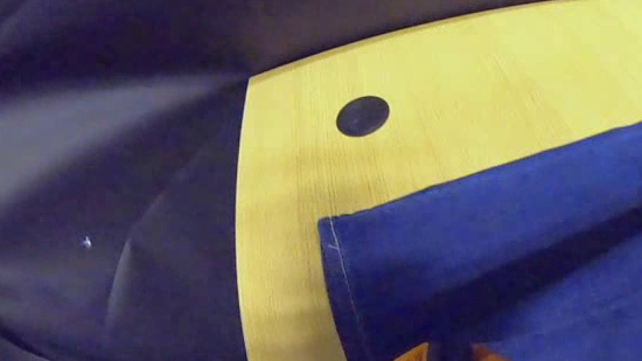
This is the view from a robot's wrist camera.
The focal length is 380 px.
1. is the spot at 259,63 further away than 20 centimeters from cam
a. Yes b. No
a
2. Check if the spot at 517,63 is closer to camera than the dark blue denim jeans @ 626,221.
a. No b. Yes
a
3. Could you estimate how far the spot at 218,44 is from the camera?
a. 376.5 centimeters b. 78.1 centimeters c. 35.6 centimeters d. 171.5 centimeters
c
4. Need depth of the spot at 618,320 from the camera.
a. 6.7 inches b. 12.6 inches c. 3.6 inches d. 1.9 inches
a
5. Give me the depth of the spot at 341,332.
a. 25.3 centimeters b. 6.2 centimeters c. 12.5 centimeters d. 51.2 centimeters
a
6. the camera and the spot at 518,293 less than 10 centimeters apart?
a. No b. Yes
a
